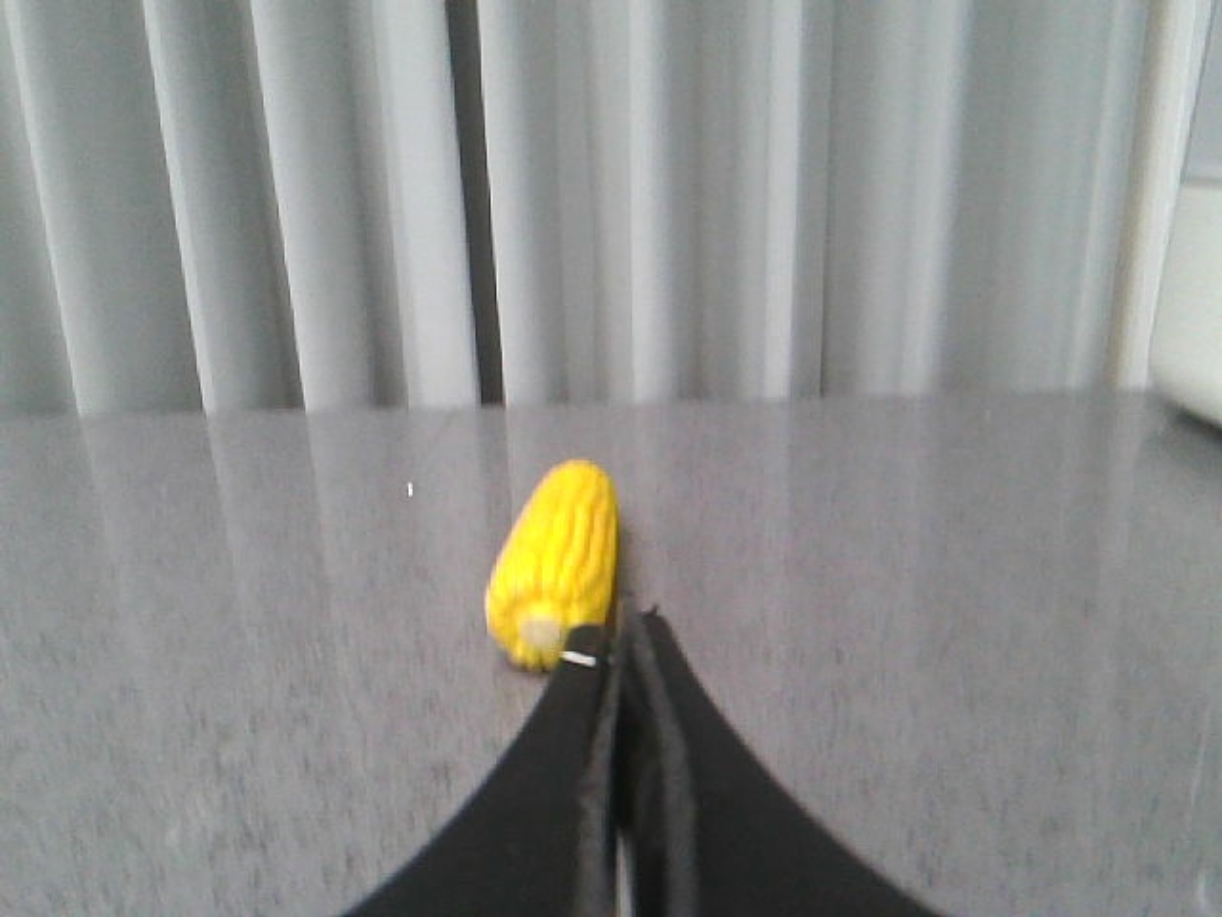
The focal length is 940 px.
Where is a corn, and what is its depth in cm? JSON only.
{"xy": [554, 574], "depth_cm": 37.9}
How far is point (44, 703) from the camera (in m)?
0.38
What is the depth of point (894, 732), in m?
0.34
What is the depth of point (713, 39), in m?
0.72
